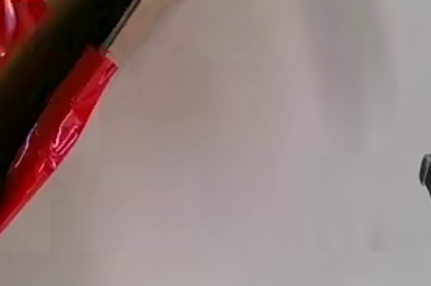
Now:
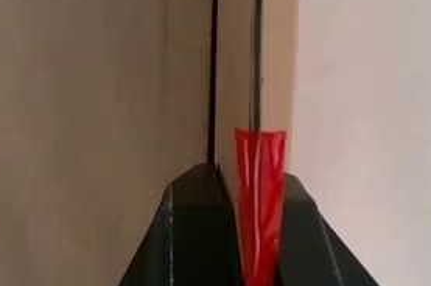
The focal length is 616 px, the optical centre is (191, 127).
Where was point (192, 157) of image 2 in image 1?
moved
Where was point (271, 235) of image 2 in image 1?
on the gripper
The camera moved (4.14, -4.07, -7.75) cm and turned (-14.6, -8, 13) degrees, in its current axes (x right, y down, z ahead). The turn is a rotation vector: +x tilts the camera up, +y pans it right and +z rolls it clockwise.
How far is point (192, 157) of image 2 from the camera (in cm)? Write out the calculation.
Same point in image 1: it moved, so can't triangulate
Estimated depth ~ 10.3 cm
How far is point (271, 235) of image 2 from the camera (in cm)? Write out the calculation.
Same point in image 1: it moves with the camera, so can't triangulate
Estimated depth ~ 6.7 cm
